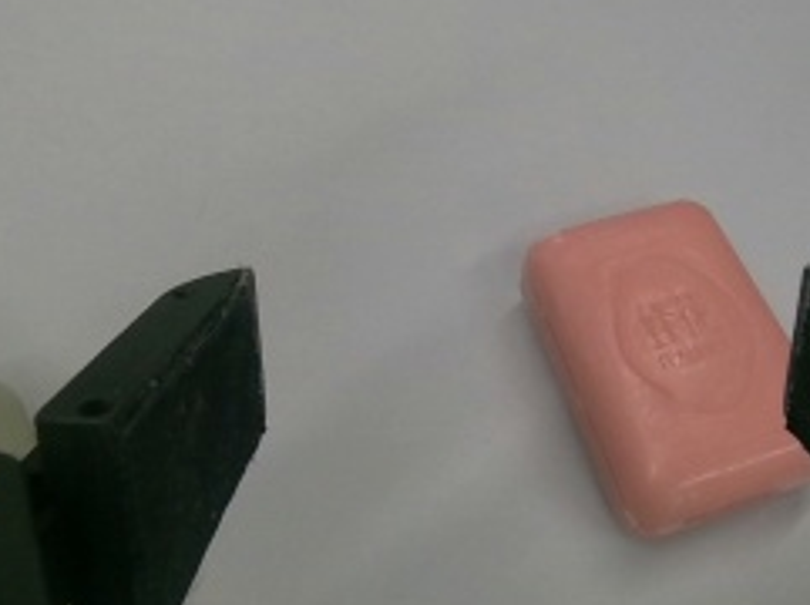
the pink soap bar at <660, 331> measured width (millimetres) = 53
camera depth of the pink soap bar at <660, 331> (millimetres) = 173
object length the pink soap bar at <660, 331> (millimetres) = 74
